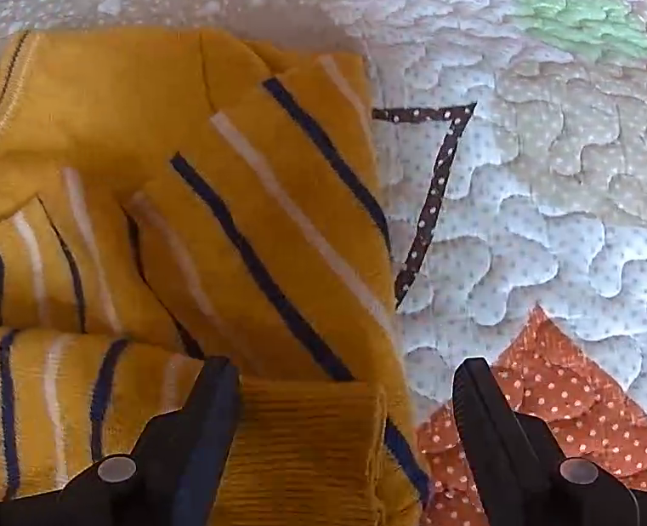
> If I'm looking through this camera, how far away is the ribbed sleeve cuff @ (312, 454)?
Roughly 12.3 centimetres from the viewpoint.
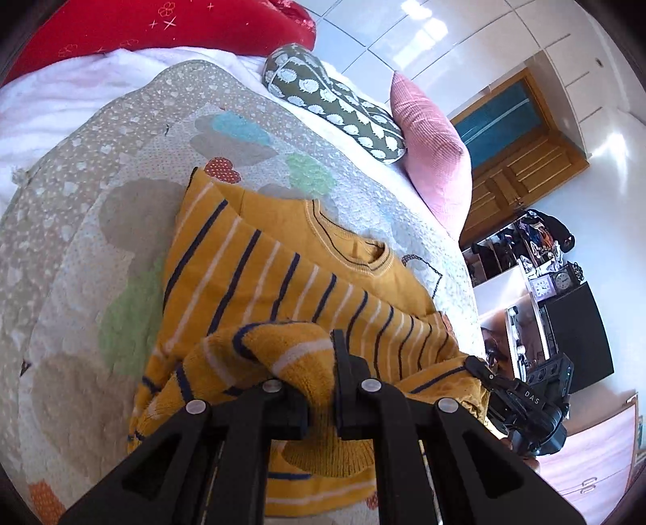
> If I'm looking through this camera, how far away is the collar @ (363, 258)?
Roughly 33.0 centimetres from the viewpoint.
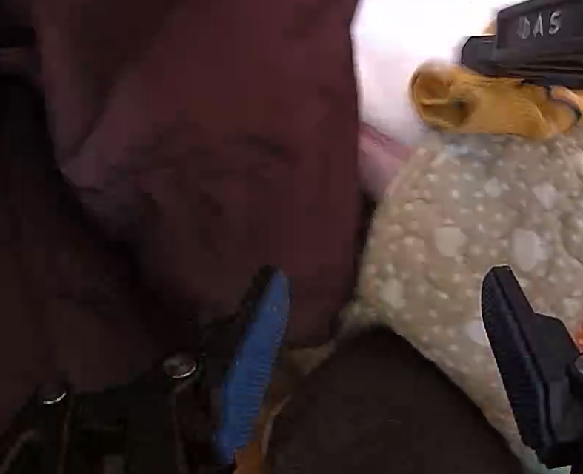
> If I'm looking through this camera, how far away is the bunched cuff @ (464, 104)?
Roughly 15.8 centimetres from the viewpoint.
